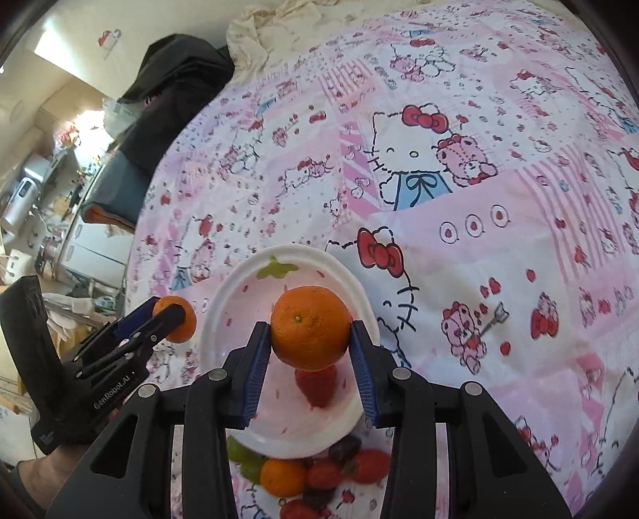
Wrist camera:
Distance from camera: which is greater, the dark grape @ x=346, y=447 or the spot at x=158, y=116? spot at x=158, y=116
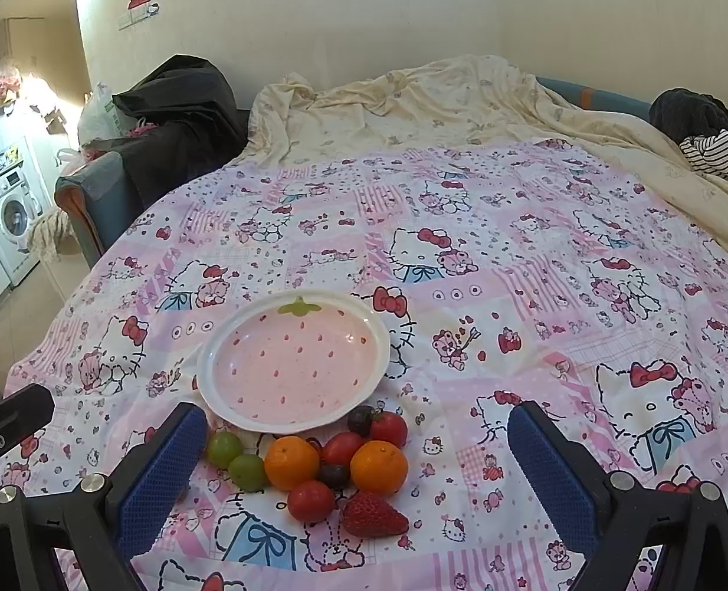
Distance from camera: which is greater, the strawberry @ x=373, y=515 or the spot at x=173, y=30? spot at x=173, y=30
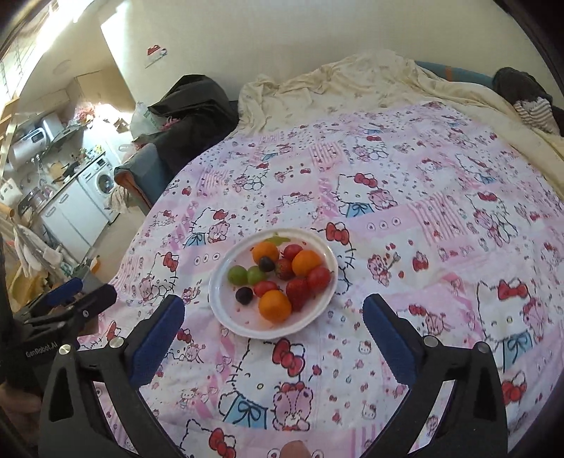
Distance from camera: which is greater, the white plate @ x=222, y=303 or the spot at x=324, y=80? spot at x=324, y=80
